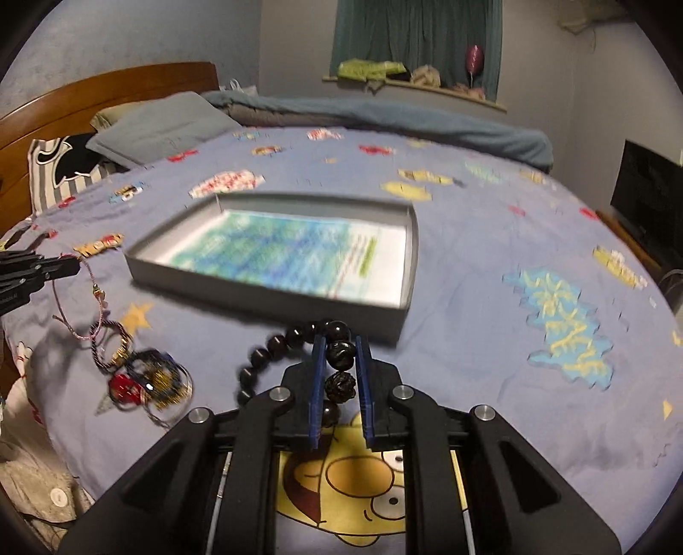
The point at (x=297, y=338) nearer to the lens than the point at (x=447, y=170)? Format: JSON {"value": true}
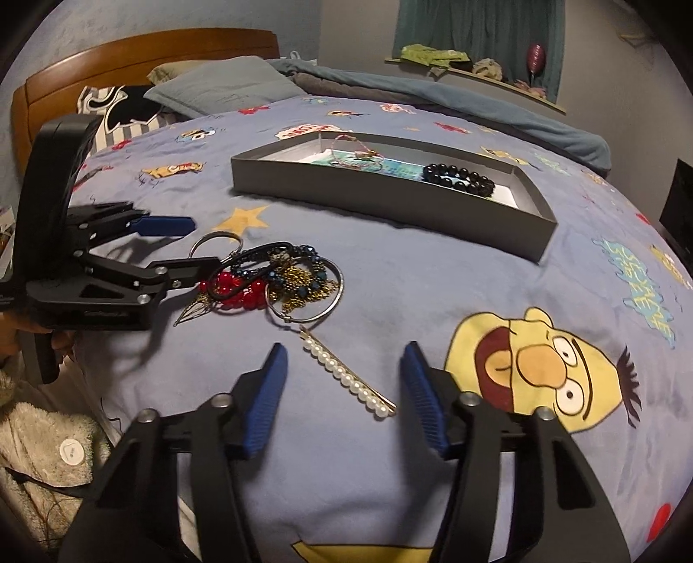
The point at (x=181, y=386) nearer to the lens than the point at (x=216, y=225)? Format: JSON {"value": true}
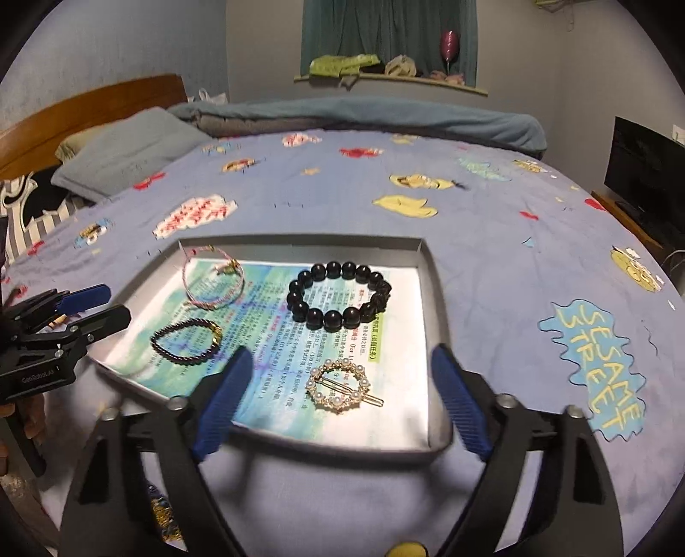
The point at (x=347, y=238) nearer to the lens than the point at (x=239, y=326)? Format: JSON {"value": false}
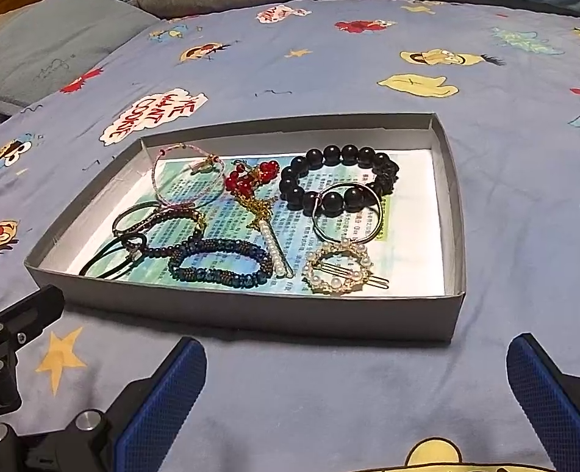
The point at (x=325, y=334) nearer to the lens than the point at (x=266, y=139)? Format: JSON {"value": true}
